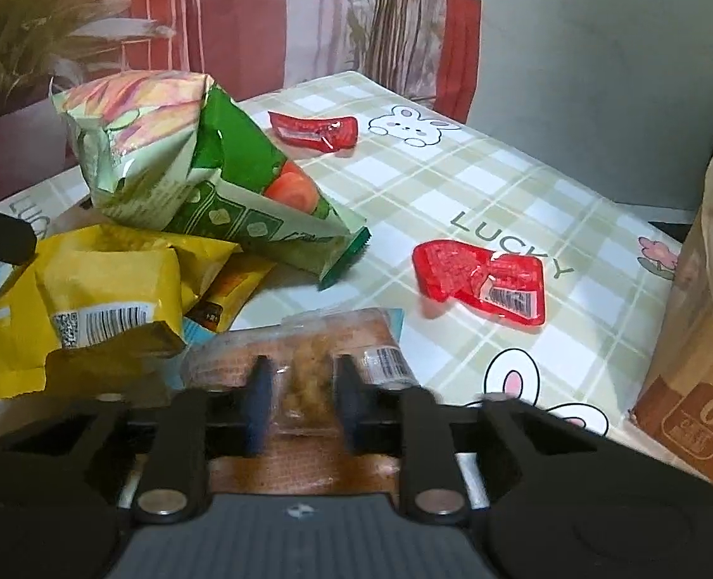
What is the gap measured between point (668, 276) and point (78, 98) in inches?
16.14

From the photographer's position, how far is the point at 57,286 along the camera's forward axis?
154mm

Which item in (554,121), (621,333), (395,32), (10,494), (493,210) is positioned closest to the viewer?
(10,494)

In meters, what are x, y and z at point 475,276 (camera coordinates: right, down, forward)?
(0.070, -0.007, 0.273)

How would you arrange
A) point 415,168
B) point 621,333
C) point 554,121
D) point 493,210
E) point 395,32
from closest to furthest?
1. point 621,333
2. point 493,210
3. point 415,168
4. point 395,32
5. point 554,121

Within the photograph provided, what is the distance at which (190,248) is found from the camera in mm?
212

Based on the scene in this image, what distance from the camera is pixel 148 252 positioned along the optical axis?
0.597ft

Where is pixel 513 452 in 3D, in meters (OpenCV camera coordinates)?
(0.026, 0.026, 0.071)

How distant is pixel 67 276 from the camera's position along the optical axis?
156mm

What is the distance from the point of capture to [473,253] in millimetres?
289

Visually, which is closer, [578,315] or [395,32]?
[578,315]

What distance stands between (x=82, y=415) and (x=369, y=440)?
0.183 feet

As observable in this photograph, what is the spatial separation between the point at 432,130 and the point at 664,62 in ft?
3.45

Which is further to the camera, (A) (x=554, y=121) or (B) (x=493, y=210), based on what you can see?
(A) (x=554, y=121)

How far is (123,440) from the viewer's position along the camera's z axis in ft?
0.24

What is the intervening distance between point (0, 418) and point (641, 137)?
1471 millimetres

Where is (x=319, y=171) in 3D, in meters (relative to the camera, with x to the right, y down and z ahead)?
(-0.028, -0.091, 0.359)

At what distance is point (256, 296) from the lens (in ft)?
0.85

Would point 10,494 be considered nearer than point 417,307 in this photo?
Yes

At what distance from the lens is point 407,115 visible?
1.496 ft

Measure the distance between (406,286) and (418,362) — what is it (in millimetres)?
54

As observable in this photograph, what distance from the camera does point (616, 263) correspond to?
0.31 meters

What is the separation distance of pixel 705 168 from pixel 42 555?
5.567ft
